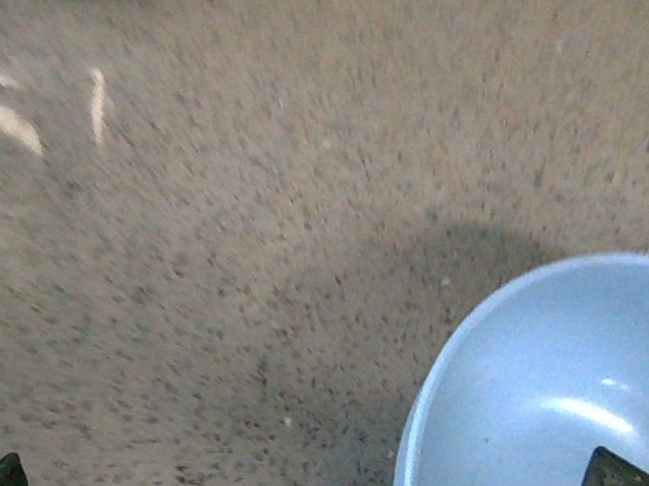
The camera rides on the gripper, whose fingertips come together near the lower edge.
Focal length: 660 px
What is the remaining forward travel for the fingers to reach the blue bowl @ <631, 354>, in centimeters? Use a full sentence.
Moving straight along its axis, the tool tip reaches the level of the blue bowl @ <631, 354> after 9.3 centimeters.

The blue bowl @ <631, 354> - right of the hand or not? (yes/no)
Yes.

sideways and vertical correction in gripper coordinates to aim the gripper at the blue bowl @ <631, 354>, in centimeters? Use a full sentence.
To line the gripper up with the blue bowl @ <631, 354> in its own frame, it should move 11.2 centimeters to the right and 3.6 centimeters down.

